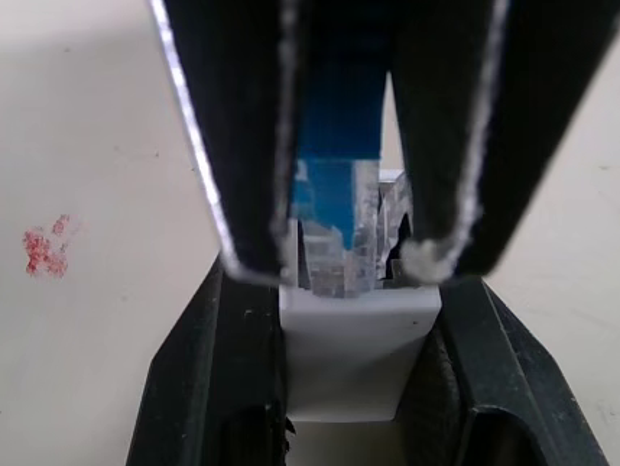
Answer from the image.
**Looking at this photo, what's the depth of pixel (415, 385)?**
about 77mm

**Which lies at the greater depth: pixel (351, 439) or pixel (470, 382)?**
pixel (351, 439)

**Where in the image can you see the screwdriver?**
I can't tell, because I don't see any screwdriver.

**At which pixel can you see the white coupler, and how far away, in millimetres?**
(351, 350), 74mm

